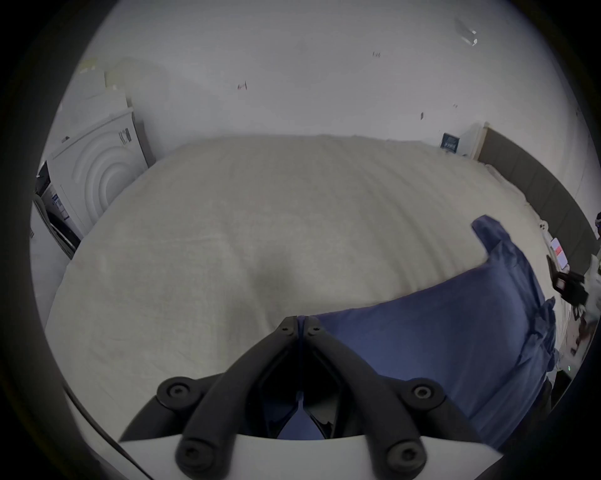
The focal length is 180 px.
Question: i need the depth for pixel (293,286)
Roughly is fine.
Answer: 22 centimetres

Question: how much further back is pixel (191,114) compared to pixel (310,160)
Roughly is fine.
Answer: 16 centimetres

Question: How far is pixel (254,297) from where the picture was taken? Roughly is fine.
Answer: 21 centimetres

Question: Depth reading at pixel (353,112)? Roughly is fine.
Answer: 72 centimetres

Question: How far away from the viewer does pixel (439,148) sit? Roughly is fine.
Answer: 78 centimetres

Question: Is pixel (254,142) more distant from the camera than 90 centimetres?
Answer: No

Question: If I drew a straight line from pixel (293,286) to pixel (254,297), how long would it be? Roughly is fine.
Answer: 5 centimetres

